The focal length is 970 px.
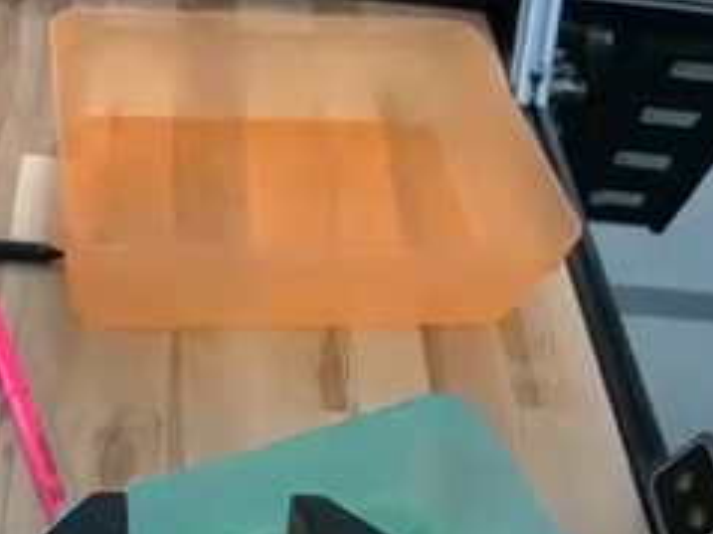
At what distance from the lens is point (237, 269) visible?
0.464 meters

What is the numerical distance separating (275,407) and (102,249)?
0.115m

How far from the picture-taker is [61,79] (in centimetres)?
55.5

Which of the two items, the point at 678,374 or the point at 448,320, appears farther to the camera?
the point at 678,374

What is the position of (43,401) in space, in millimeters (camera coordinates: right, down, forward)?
(-147, 63, 437)

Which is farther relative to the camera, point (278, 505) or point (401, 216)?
point (401, 216)

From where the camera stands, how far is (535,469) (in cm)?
49.0

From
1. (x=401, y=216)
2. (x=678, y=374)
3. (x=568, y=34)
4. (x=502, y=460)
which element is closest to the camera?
(x=502, y=460)

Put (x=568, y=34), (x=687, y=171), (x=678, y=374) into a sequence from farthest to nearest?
(x=678, y=374)
(x=687, y=171)
(x=568, y=34)

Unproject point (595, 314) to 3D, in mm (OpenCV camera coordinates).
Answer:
(127, 28, 578)

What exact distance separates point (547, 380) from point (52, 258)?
10.53 inches

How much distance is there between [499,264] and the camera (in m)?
0.514

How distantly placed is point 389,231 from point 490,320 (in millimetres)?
80

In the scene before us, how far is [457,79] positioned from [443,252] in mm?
171

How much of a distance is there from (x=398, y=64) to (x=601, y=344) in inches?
8.38

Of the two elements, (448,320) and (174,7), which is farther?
(174,7)

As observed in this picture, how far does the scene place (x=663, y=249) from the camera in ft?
6.968

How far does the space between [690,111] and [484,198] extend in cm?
34.0

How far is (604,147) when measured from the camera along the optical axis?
880mm

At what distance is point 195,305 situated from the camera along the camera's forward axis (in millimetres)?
479

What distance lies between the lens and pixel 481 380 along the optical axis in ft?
1.711

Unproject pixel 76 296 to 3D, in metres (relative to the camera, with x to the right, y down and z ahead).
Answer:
(-0.135, 0.013, 0.455)

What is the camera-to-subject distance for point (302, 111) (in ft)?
2.084
